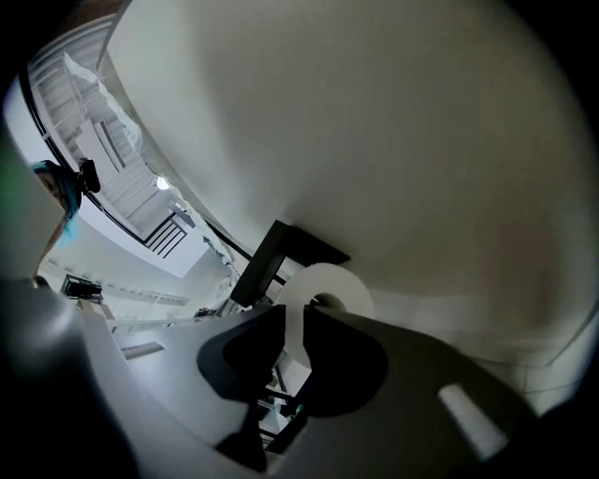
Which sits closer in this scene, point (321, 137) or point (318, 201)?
point (321, 137)

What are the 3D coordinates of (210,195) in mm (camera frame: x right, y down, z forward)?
(-189, -92, 273)

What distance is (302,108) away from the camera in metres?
0.049

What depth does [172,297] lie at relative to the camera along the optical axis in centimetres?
254.1

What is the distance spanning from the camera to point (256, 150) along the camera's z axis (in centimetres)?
8.7

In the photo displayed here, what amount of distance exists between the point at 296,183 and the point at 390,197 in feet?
0.203

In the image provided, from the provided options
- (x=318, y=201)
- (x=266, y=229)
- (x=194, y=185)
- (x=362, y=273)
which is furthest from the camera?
(x=194, y=185)

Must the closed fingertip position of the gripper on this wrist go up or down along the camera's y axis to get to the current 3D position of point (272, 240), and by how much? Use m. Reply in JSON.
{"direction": "up", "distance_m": 0.049}

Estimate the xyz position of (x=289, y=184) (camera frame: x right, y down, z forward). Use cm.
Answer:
(-0.5, -3.9, 10.2)

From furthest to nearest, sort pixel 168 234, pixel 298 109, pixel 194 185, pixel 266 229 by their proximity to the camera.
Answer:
pixel 168 234 > pixel 194 185 > pixel 266 229 > pixel 298 109

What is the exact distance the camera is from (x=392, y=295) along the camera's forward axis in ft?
0.537

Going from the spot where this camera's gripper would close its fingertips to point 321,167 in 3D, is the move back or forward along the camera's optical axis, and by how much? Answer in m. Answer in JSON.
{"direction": "back", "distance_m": 0.033}

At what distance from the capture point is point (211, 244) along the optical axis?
1221 mm

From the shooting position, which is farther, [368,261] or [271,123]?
[368,261]

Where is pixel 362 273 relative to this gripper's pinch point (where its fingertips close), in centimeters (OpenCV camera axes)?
(8.9, -0.7, 5.7)

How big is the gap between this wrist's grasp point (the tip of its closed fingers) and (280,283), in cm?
71.4

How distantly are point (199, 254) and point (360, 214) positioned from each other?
116.14 inches

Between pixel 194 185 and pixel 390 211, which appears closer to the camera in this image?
pixel 390 211

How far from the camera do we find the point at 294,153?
2.93 inches

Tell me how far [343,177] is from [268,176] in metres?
0.063

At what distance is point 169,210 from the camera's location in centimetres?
283.1

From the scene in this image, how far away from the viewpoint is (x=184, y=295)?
98.74 inches

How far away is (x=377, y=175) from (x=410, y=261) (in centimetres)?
7.7

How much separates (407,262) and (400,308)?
16.0 centimetres

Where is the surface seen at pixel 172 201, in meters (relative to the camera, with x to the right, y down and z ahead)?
(-3.282, -0.941, 2.950)

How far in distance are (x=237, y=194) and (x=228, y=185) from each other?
0.016m

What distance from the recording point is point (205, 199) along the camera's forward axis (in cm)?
35.4
